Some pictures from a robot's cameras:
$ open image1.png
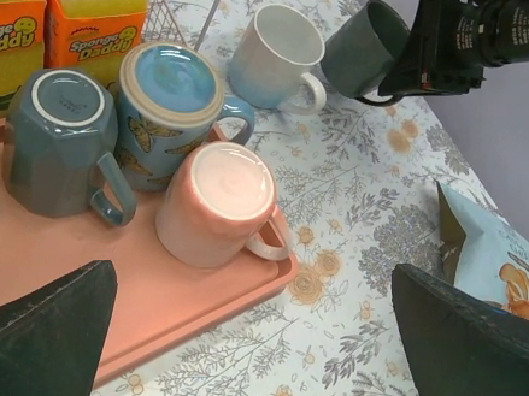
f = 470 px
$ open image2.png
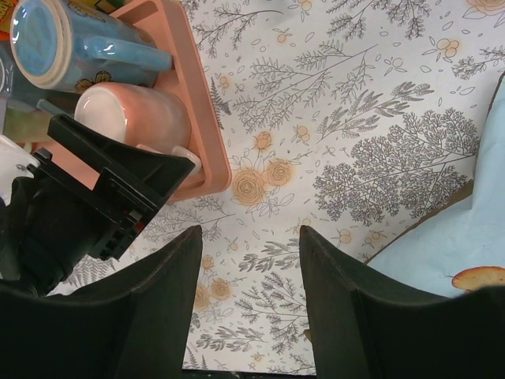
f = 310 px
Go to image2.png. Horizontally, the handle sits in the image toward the left.
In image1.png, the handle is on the left.
